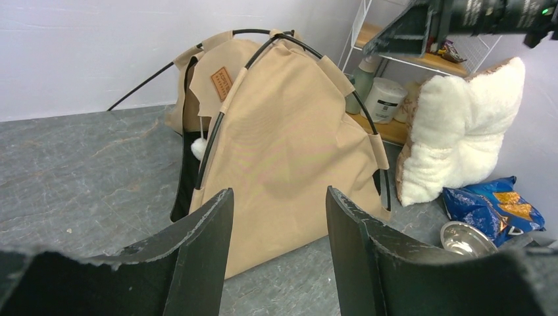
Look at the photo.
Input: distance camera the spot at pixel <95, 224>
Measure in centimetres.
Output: The distance from the camera to the spot at pixel <95, 224> is 50.3 centimetres.
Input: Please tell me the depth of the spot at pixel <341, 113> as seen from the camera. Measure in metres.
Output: The spot at pixel <341, 113> sits 0.461 metres from the camera.
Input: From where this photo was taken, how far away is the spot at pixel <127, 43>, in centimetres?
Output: The depth of the spot at pixel <127, 43> is 63.7 centimetres.
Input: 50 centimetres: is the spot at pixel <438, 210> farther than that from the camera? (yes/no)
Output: Yes.
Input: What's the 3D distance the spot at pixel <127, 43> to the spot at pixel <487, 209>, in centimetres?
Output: Taking depth into account, the spot at pixel <127, 43> and the spot at pixel <487, 209> are 90.2 centimetres apart.
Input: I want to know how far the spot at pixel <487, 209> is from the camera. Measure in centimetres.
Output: Relative to the camera, the spot at pixel <487, 209> sits at a depth of 64.3 centimetres.
